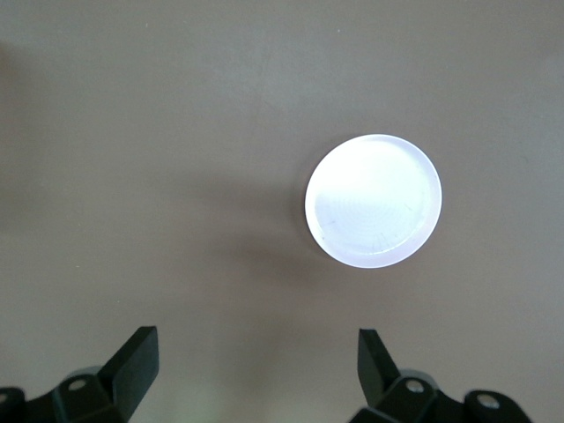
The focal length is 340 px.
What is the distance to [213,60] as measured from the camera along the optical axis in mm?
435

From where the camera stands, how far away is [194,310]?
52.0 centimetres

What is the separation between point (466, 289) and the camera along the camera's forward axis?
0.52 meters

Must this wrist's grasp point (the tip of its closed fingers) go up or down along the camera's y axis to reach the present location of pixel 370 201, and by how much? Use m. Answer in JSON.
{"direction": "up", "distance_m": 0.076}

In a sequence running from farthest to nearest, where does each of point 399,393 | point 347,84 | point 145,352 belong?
point 347,84
point 145,352
point 399,393

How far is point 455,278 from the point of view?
51.0 cm

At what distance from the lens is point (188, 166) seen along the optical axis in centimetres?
46.8

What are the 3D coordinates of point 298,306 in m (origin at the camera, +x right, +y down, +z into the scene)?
(0.021, 0.142, 0.520)

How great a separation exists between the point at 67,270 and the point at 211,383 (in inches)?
11.27

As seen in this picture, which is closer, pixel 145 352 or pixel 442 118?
pixel 145 352

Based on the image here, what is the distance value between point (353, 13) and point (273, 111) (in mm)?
155

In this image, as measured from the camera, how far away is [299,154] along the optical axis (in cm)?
46.4

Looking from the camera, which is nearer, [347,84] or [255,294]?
[347,84]

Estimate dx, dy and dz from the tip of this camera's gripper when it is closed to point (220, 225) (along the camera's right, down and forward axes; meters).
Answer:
(-0.080, -0.042, 0.324)

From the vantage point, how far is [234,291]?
51.3cm

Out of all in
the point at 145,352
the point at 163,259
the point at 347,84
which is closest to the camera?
the point at 145,352

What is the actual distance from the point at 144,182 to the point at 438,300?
1.531ft

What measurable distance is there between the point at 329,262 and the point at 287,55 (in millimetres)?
289

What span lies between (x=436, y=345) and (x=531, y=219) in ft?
0.78

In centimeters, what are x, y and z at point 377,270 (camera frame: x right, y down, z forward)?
(13.9, 8.5, 50.6)

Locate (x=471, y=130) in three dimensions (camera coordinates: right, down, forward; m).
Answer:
(0.254, -0.111, 0.458)

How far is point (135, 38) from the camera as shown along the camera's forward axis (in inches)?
16.84

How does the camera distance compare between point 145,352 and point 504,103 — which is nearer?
point 145,352

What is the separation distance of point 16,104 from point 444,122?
56.9 cm

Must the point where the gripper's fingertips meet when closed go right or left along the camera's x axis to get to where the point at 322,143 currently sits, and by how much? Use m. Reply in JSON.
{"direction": "right", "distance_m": 0.063}

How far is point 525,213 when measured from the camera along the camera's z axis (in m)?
0.49

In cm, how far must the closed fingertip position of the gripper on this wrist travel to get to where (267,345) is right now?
40.2
